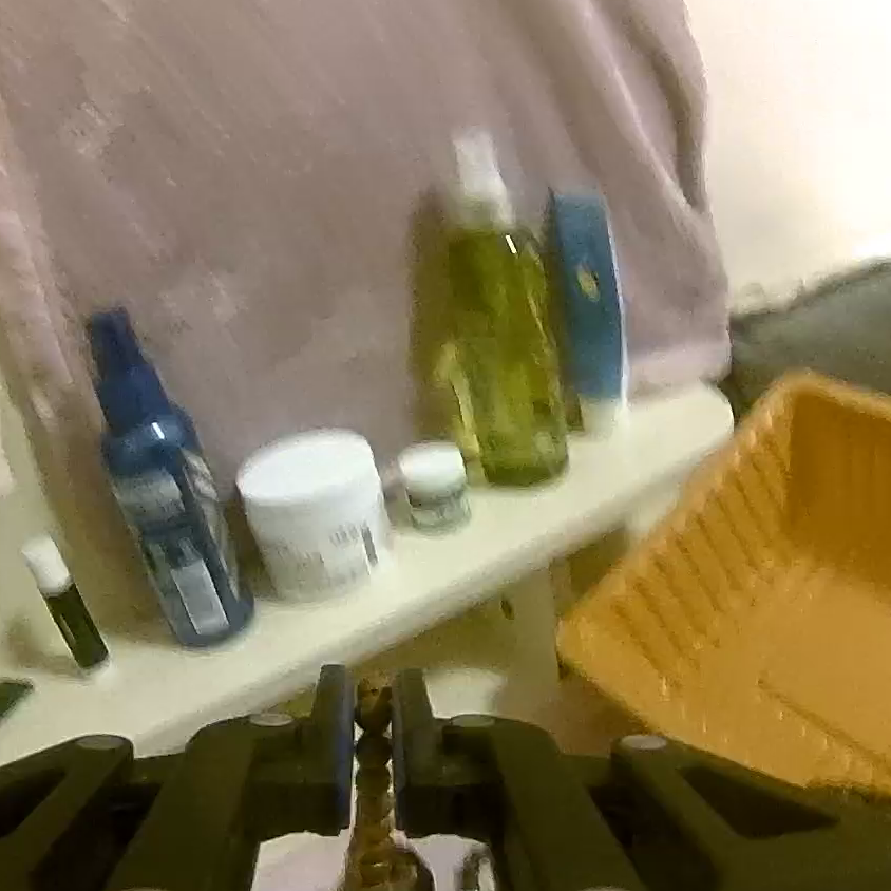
Turned a quarter turn counterclockwise, would the green bottle near (504, 359) sit above the blue spray bottle near (152, 455) in the picture?
A. no B. yes
B

Which piece, left or right, would the blue spray bottle near (152, 455) land in if the picture were sliced top to bottom at a point between the blue spray bottle near (152, 455) and the green bottle near (504, 359)?
A. left B. right
A

Compared with the right side of the image, does the left side show more or less of the pink cloth near (211, 54)?
A. less B. more
B

